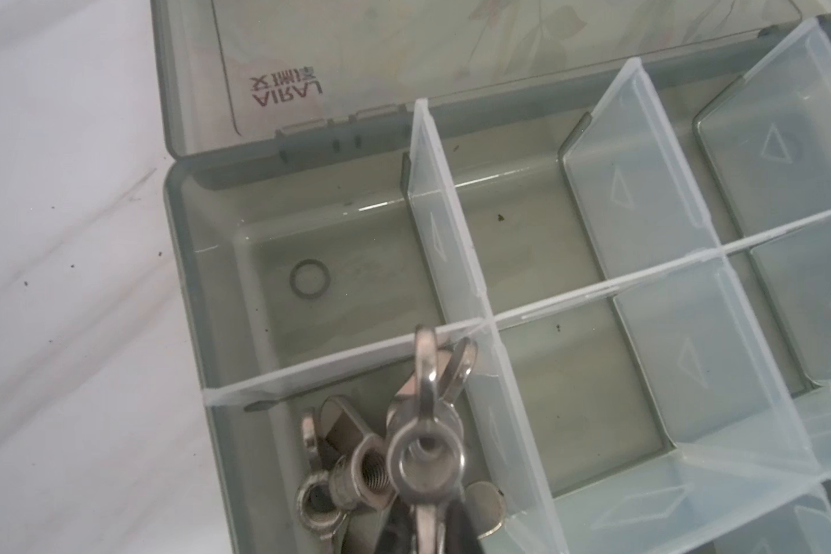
Prompt: Please find the distance between the grey organizer box near (795, 344) and the gripper's fingertips. Tell me briefly.
Response: Estimated at 18.1 centimetres.

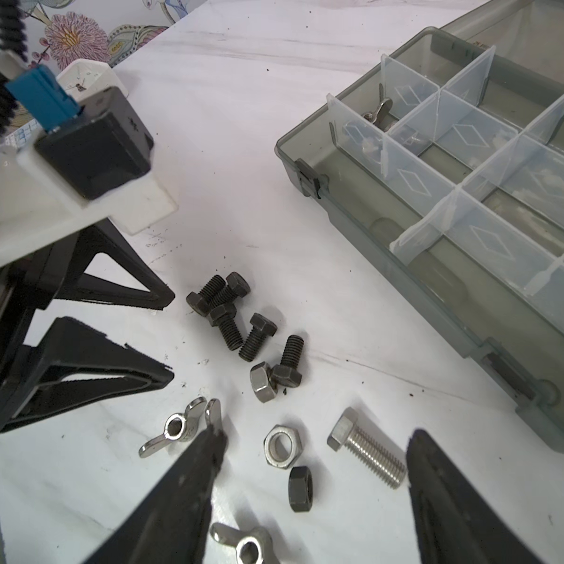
Prompt: Please find the distance between the silver bolt near (347, 433) and the gripper's fingertips. Tell me briefly.
Response: Estimated at 11.9 centimetres.

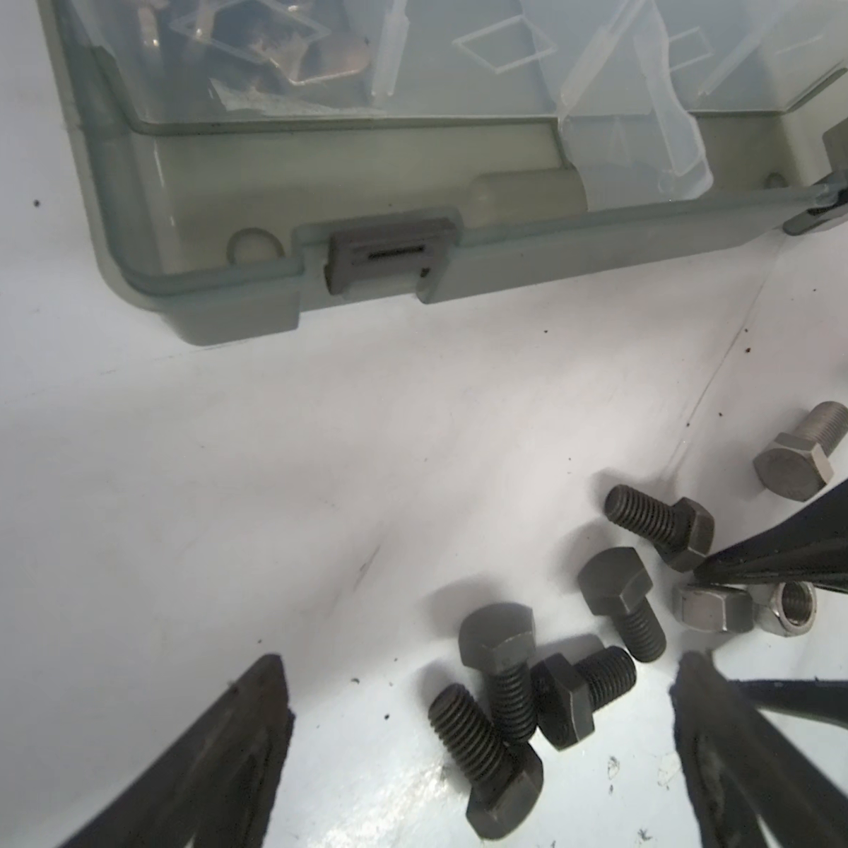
Prompt: Please find the distance between the silver nut near (709, 608) and the gripper's fingertips. Tell me briefly.
Response: Estimated at 10.3 centimetres.

